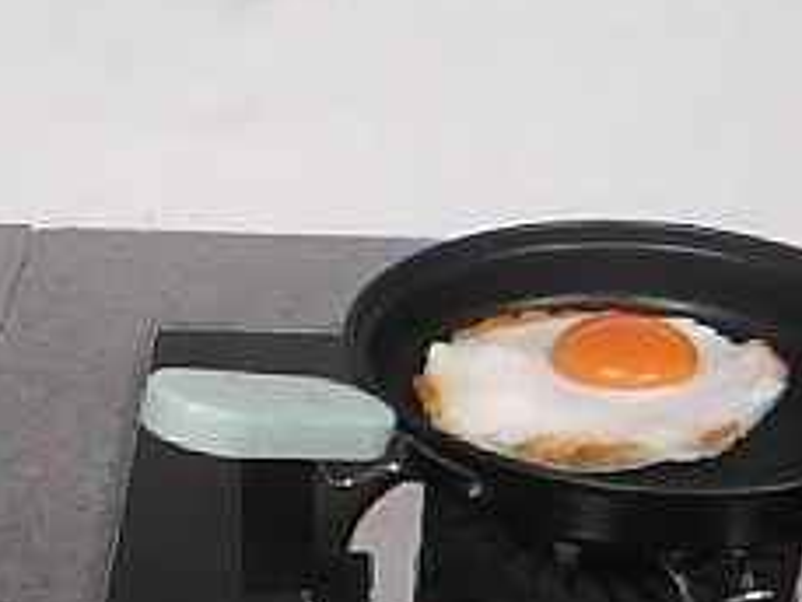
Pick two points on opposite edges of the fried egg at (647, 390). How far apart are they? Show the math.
Physical size ≈ 10.2 cm
Edges: (415, 390), (782, 390)
Apparent size = 782 - 415 = 367 px
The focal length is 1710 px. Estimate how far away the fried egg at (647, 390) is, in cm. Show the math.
Distance from the camera = focal length * physical size / apparent size = 1710 * 10.2 / 367 = 47.5 cm
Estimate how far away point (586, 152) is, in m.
0.723
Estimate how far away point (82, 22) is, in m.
0.686
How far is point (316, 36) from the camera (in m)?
0.693
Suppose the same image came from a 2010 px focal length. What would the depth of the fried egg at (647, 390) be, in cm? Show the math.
Distance from the camera = focal length * physical size / apparent size = 2010 * 10.2 / 367 = 55.9 cm
